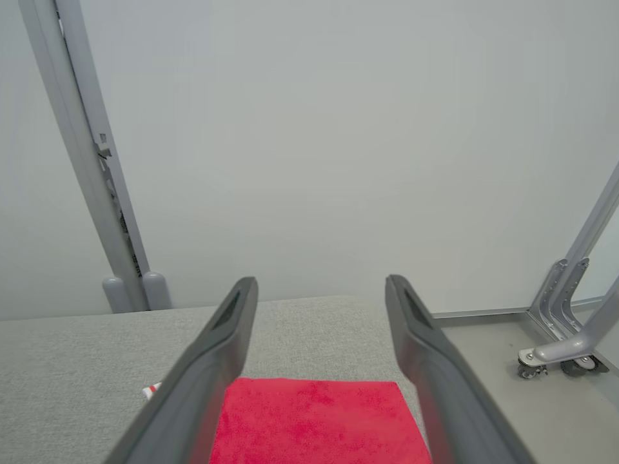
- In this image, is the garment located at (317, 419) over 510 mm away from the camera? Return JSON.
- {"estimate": false}
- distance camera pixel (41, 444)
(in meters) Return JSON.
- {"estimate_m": 0.21}
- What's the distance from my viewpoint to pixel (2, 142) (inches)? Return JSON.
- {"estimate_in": 18}
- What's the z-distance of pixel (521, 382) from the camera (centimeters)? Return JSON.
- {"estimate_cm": 70}
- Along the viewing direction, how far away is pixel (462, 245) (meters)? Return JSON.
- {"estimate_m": 0.69}
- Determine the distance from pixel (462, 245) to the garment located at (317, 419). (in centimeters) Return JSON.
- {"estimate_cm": 58}
